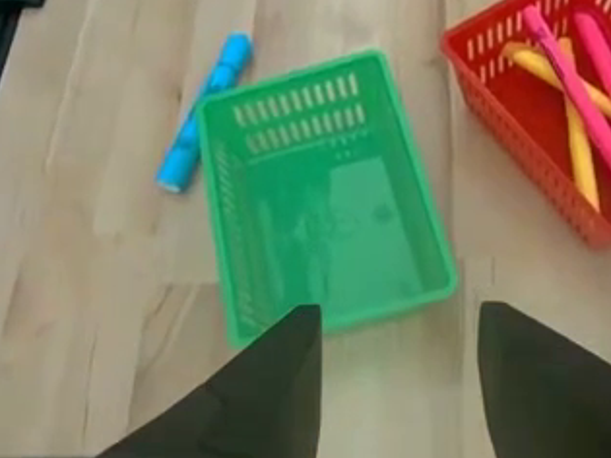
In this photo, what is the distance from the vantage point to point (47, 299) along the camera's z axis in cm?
40.2

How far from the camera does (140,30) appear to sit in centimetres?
48.0

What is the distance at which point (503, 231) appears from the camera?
1.177 feet

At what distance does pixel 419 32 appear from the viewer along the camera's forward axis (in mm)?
428

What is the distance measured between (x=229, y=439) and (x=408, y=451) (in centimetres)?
28.6

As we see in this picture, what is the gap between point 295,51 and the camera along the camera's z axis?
44.2 cm

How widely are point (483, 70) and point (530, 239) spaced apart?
0.108m

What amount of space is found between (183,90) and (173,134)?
0.121 ft

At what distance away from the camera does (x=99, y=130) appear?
0.448 metres

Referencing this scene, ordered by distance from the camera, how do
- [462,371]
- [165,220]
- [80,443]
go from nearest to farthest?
[462,371]
[80,443]
[165,220]

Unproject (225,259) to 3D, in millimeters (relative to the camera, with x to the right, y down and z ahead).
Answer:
(-40, 15, 325)

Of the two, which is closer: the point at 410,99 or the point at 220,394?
the point at 220,394

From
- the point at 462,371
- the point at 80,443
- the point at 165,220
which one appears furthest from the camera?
the point at 165,220

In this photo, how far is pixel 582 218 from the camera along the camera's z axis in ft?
1.054

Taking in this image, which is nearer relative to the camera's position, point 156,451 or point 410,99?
point 156,451

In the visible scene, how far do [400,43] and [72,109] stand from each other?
23.8 cm

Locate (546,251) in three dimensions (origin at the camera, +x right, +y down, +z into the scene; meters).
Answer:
(0.137, 0.013, 0.349)

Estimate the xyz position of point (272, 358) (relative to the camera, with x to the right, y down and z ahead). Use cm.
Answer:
(-0.4, 1.7, 8.1)

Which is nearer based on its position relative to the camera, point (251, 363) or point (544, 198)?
point (251, 363)

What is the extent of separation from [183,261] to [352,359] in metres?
0.123

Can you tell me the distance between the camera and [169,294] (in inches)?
15.21

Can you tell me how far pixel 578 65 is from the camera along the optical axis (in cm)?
38.3

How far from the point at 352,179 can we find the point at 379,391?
130 mm
